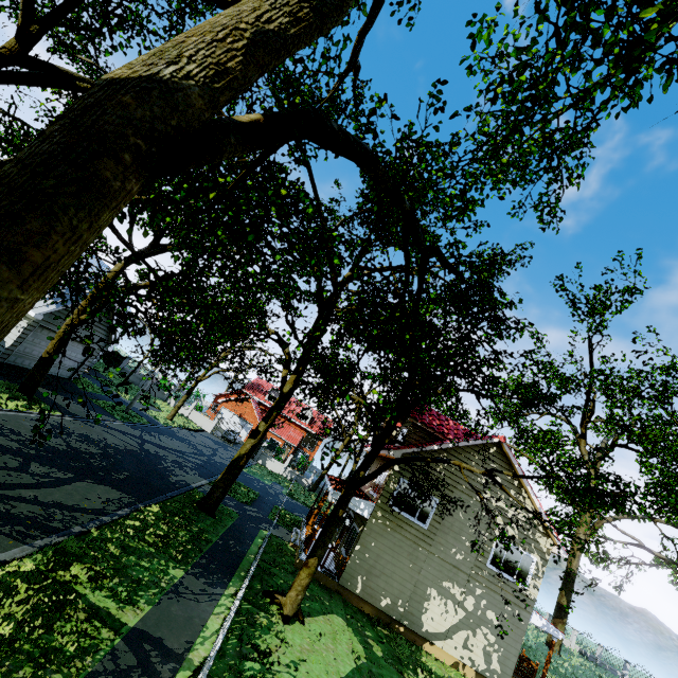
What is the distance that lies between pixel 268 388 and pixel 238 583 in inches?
1865

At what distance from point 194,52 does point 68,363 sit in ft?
82.2

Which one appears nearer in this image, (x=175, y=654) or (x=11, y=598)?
(x=11, y=598)

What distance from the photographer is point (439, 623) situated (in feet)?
47.2

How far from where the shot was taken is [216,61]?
2.73 metres

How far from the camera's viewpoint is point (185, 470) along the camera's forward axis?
1970 cm

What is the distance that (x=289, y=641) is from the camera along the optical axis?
9.30m

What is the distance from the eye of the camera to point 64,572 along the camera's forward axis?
736cm

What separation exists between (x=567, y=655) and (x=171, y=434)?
39050 mm

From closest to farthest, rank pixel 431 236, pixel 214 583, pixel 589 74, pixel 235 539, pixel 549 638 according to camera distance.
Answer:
pixel 589 74 → pixel 214 583 → pixel 235 539 → pixel 431 236 → pixel 549 638

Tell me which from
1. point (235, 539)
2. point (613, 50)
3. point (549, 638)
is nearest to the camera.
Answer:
point (613, 50)

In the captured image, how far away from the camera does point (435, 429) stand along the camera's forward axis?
17016mm

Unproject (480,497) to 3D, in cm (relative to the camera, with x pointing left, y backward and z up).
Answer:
(-426, -1021, -477)

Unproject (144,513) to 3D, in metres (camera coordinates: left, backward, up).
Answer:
(6.84, -11.92, -6.13)

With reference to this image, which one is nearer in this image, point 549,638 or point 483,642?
point 483,642

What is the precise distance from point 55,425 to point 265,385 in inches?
1708

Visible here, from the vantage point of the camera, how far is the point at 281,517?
21.3 m

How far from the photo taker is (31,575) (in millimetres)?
6836

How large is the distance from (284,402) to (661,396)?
68.6 ft

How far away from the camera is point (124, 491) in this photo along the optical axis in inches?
504

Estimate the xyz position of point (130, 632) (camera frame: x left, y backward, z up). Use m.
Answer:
(4.14, -6.74, -5.85)

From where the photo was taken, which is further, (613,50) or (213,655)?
(613,50)

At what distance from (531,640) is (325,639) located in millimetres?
28553
